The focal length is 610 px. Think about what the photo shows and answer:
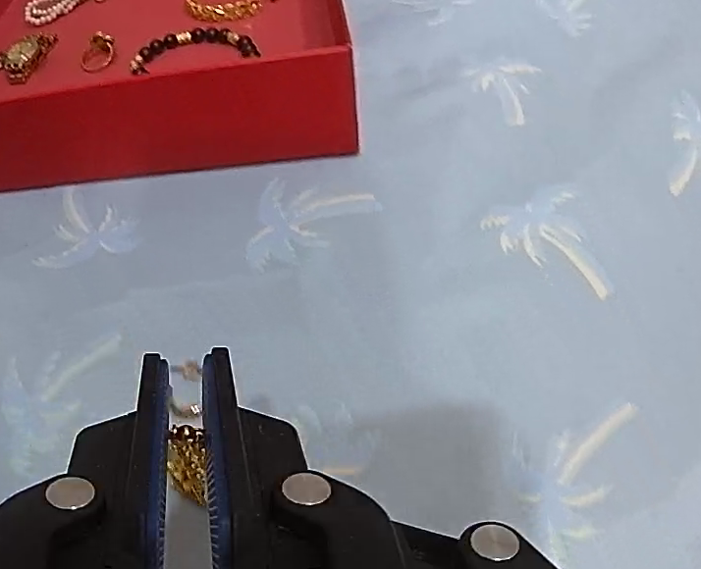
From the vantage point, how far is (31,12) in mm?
331

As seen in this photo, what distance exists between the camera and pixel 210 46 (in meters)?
0.296

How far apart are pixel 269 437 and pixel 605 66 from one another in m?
0.259

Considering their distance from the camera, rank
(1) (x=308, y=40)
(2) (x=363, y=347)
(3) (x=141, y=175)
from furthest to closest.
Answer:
(1) (x=308, y=40)
(3) (x=141, y=175)
(2) (x=363, y=347)

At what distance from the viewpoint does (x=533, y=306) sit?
0.640ft

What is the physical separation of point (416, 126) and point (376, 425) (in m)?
0.133

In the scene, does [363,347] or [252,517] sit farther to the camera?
[363,347]

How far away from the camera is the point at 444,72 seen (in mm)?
273

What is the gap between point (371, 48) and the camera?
289mm

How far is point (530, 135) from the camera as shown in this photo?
24.5cm

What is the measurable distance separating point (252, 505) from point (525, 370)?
0.123 m

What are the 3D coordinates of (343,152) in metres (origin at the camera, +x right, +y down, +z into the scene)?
(-0.002, -0.052, 0.239)

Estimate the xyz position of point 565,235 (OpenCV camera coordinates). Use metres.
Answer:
(0.079, -0.016, 0.212)

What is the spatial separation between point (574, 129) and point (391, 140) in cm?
8.2

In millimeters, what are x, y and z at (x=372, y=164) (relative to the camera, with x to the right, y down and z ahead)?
(10, -47, 239)

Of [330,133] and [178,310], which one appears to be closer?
[178,310]

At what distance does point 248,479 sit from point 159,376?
1.33 inches

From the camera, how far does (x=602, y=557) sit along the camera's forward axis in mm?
144

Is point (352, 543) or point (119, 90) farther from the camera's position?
point (119, 90)

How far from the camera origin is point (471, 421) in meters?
0.172

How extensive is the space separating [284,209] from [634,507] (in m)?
0.160

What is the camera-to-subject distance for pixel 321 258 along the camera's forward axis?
210 millimetres

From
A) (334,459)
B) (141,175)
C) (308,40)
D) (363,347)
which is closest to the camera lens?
(334,459)
